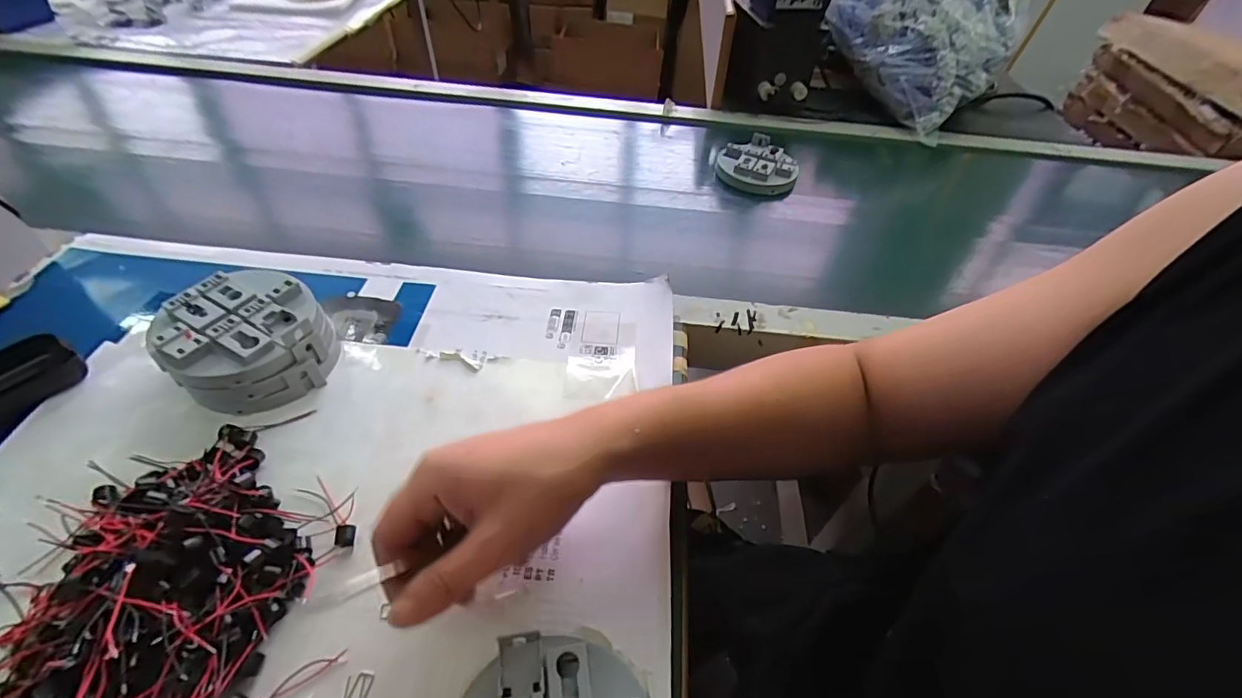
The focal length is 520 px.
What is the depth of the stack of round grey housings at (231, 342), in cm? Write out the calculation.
Opposite edges: (144, 341), (340, 341)
Physical size: about 14.7 cm
Apparent size = 340 - 144 = 196 px
Depth = focal length * physical size / apparent size = 520 * 14.7 / 196 = 39.0 cm
